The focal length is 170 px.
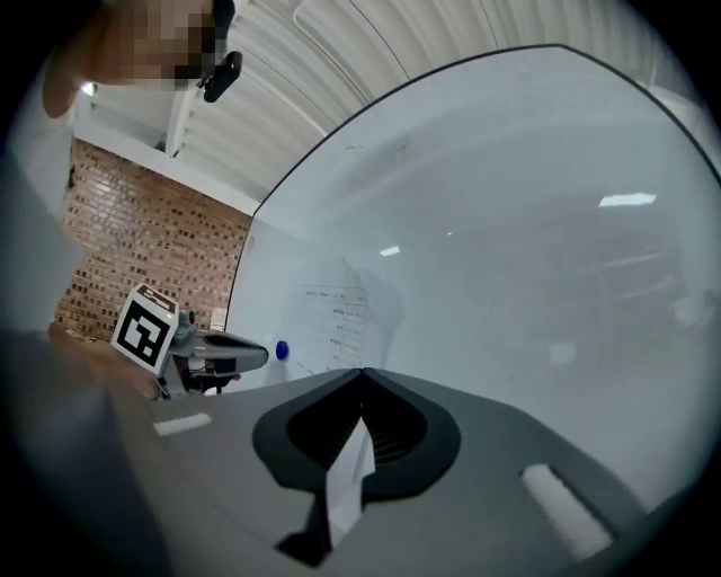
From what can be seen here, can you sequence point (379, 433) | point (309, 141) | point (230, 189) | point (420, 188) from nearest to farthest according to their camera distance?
point (379, 433) → point (420, 188) → point (309, 141) → point (230, 189)

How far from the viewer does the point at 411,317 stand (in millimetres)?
133

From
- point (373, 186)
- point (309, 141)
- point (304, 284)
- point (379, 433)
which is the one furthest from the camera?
point (309, 141)

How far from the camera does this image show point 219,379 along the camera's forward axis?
0.534 ft

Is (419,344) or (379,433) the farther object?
(419,344)

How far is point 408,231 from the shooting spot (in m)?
0.153

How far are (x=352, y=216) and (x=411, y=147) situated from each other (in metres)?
0.119

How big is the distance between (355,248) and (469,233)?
11.7cm

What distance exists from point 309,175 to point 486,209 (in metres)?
0.377

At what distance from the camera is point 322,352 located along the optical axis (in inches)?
7.31

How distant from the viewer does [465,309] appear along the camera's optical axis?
0.109m

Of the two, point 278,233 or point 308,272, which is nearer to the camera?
point 308,272

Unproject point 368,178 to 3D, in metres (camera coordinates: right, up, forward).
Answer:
(0.009, 0.145, 0.207)

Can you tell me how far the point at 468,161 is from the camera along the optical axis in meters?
0.126

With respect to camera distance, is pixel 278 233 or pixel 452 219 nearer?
pixel 452 219

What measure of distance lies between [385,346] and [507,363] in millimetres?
92

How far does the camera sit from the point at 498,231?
0.338 ft

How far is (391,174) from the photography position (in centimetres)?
18.4

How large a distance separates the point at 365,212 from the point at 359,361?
165 mm

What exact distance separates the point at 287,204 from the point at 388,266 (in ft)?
1.151

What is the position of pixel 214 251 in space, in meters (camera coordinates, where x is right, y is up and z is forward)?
(-1.368, 0.316, 1.274)

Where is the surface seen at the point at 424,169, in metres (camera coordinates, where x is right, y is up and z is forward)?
(0.067, 0.125, 0.156)

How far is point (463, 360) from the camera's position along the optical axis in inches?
3.99
